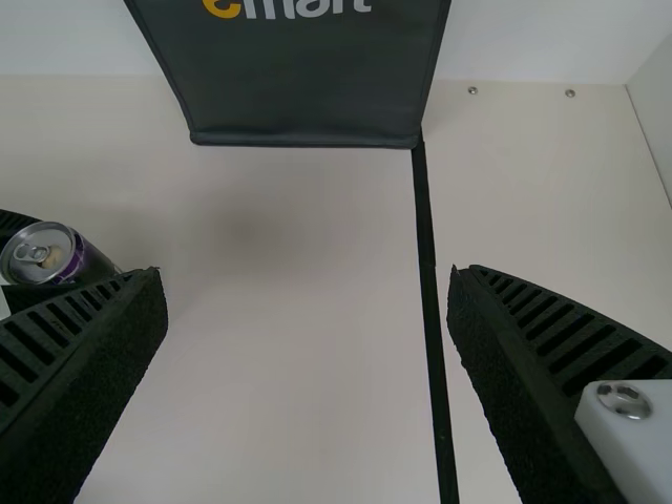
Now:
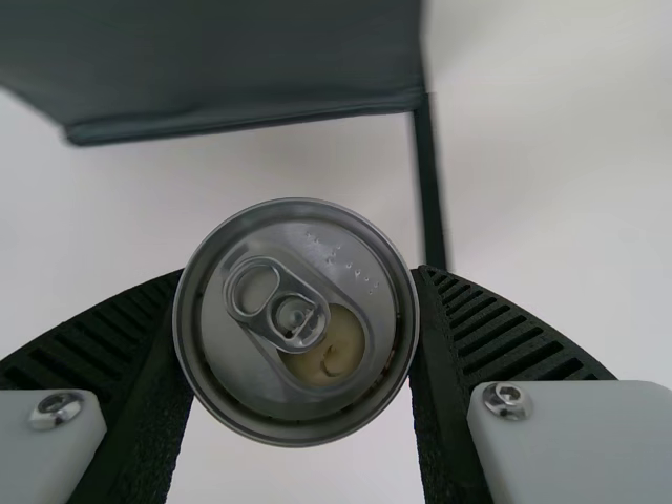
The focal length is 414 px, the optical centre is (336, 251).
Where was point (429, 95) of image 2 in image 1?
[423, 142]
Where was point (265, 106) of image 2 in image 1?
[325, 135]
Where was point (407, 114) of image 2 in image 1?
[409, 152]
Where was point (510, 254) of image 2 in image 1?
[468, 229]
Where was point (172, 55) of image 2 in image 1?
[290, 92]
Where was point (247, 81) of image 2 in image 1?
[322, 116]
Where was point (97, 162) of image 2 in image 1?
[207, 156]
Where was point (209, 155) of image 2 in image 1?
[285, 160]
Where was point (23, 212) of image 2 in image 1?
[151, 180]
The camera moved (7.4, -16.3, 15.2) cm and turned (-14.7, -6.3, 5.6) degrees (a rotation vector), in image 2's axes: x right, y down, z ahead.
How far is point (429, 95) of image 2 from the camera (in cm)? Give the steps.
Same point in image 1: (423, 142)
Lens distortion: small
Without the rotation = (423, 142) rotated by (14.7, 6.3, -5.6) degrees = (467, 0)
Parallax in y = 0 - 95 = -95 px
Pixels from centre = 0 - 251 = -251 px
Depth = (focal length * move down - pixels from centre * move ahead) / parallax = (414 * (-16.3) - (-251) * 15.2) / (-95) = (-6748.2 - (-3815.2)) / (-95) = -2933 / (-95) = 30.9 cm
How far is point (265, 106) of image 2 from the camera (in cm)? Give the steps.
Same point in image 1: (325, 135)
Lens distortion: small
Without the rotation = (325, 135) rotated by (14.7, 6.3, -5.6) degrees = (354, 8)
Parallax in y = 8 - 106 = -98 px
Pixels from centre = 8 - 251 = -243 px
Depth = (focal length * move down - pixels from centre * move ahead) / parallax = (414 * (-16.3) - (-243) * 15.2) / (-98) = (-6748.2 - (-3693.6)) / (-98) = -3054.6 / (-98) = 31.2 cm
